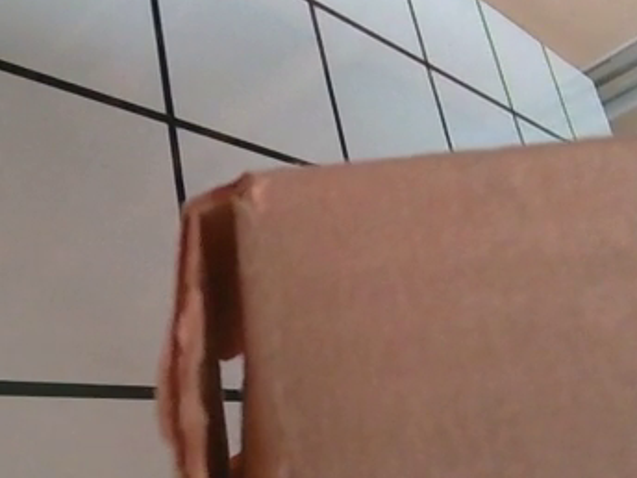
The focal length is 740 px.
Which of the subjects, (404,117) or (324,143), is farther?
(404,117)

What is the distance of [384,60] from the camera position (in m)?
0.407

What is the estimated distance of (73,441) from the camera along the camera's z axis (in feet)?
0.600

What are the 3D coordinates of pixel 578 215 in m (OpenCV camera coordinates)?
(0.024, -0.002, 0.071)

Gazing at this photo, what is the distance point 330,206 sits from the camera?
0.225ft

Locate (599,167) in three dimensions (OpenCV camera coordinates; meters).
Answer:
(0.027, -0.007, 0.075)

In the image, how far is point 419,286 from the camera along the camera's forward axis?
0.065 meters

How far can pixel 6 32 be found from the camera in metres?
0.222

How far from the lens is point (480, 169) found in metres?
0.073

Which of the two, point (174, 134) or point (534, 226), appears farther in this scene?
point (174, 134)

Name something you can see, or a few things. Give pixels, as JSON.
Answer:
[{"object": "doubled card wall", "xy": [530, 454]}]

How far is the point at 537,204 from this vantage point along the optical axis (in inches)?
2.79

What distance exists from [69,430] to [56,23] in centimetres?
13.5

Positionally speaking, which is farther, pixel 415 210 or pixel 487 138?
pixel 487 138

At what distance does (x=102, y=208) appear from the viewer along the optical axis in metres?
0.222

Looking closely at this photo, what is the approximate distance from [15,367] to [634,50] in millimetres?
675

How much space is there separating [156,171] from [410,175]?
0.186 m

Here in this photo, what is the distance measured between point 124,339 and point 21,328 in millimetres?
33
